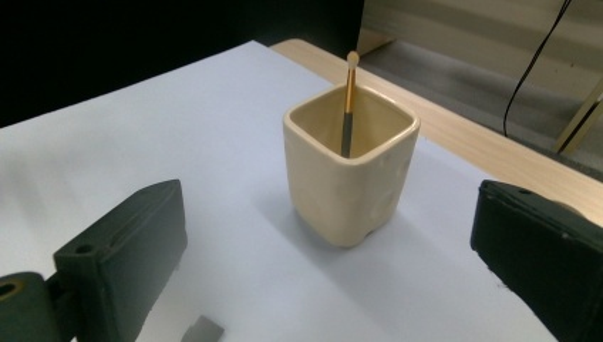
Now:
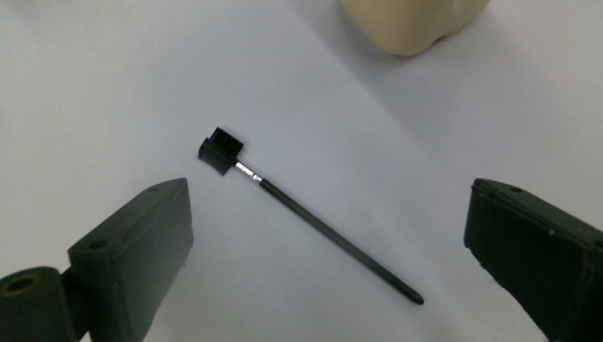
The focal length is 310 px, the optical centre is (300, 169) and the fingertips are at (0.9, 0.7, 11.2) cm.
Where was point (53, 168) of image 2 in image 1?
out of view
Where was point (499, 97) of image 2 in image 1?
[421, 273]
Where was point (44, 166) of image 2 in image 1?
out of view
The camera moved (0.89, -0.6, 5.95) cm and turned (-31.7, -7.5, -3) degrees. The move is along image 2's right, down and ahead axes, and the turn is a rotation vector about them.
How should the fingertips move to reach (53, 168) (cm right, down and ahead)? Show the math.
Same point in image 1: out of view, so can't triangulate
Depth by eye ≈ 21.9 cm
Right of the camera ≈ -17.7 cm
Down from the camera ≈ -0.1 cm
Offset = (right, down, depth) - fingertips = (-17.7, -0.1, 21.9) - (0.9, 0.7, 11.2) = (-18.6, -0.8, 10.7) cm
If I closed now, would that point be between the fingertips? no
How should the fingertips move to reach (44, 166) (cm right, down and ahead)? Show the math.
Same point in image 1: out of view, so can't triangulate
Depth by eye ≈ 22.0 cm
Right of the camera ≈ -18.4 cm
Down from the camera ≈ -0.3 cm
Offset = (right, down, depth) - fingertips = (-18.4, -0.3, 22.0) - (0.9, 0.7, 11.2) = (-19.3, -1.0, 10.8) cm
If I closed now, would that point be between the fingertips? no
